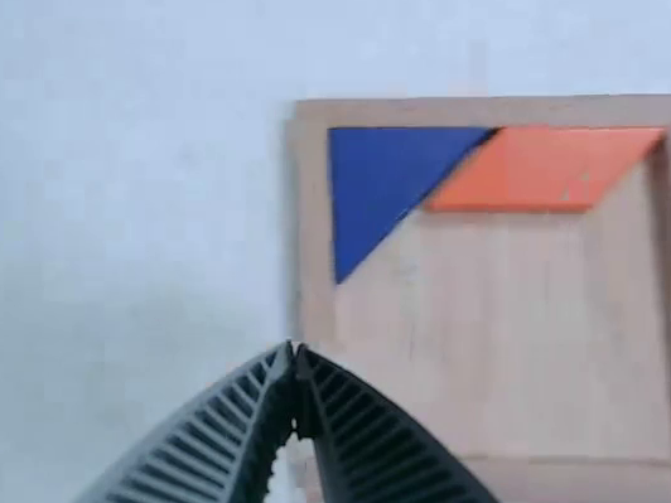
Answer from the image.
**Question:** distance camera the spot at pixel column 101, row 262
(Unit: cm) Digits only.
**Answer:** 17.9

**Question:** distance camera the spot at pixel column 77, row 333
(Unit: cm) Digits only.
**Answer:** 17.8

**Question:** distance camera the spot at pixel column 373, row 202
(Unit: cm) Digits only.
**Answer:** 18.3

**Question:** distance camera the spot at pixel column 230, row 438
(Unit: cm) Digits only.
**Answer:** 10.1

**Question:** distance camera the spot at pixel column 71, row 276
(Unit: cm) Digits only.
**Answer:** 17.9

